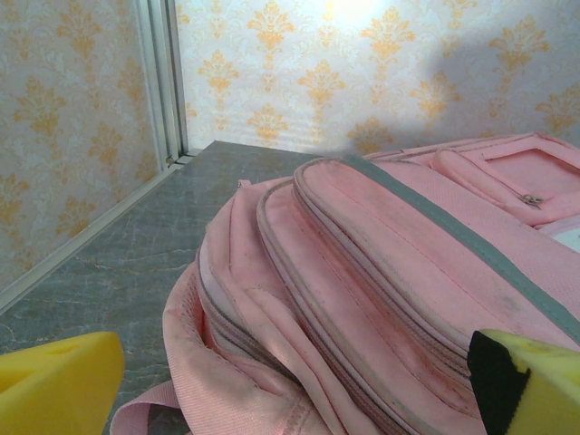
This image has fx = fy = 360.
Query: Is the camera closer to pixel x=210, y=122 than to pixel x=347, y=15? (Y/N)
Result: N
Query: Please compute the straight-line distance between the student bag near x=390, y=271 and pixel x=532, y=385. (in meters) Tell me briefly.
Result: The real-world distance between the student bag near x=390, y=271 and pixel x=532, y=385 is approximately 0.095 m.
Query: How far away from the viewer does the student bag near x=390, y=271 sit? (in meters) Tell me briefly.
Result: The student bag near x=390, y=271 lies at roughly 0.163 m from the camera.
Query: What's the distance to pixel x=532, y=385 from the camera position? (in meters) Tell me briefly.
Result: In camera coordinates, pixel x=532, y=385 has a depth of 0.068 m.
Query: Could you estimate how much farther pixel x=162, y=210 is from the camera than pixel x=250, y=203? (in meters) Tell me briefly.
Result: Seen from the camera, pixel x=162, y=210 lies further off than pixel x=250, y=203 by about 0.124 m.
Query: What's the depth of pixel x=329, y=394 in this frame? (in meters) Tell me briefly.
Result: The camera is separated from pixel x=329, y=394 by 0.144 m.
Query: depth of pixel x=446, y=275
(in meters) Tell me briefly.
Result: From the lens, pixel x=446, y=275 is about 0.162 m away.
